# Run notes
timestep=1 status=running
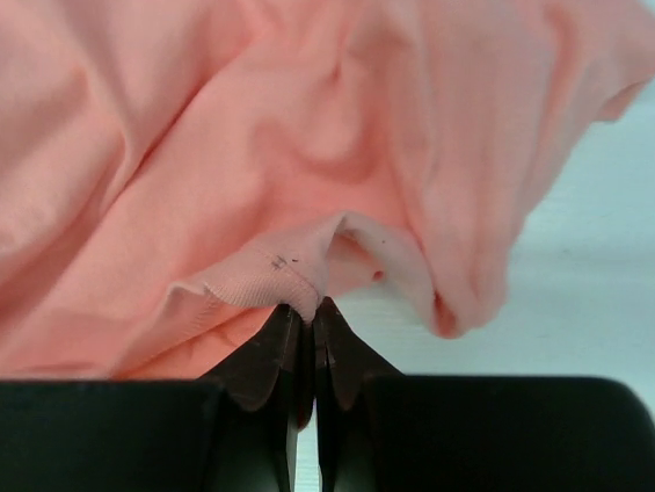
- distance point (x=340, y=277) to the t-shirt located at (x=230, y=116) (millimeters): 74
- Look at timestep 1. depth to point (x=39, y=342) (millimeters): 164
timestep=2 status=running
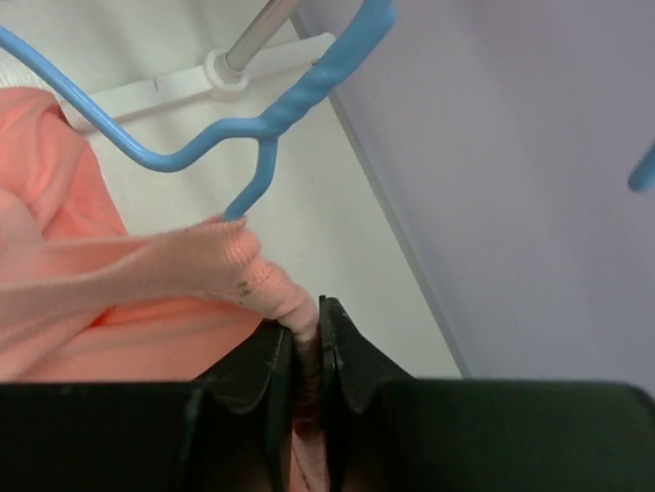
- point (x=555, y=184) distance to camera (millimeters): 527
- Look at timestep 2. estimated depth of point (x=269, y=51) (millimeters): 568
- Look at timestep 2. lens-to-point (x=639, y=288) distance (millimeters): 521
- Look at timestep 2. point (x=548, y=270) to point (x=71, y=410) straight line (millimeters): 626
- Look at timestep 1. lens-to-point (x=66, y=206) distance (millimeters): 159
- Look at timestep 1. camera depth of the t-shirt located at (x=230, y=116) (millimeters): 167
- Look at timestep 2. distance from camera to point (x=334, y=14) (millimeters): 612
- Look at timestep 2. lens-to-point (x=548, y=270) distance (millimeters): 583
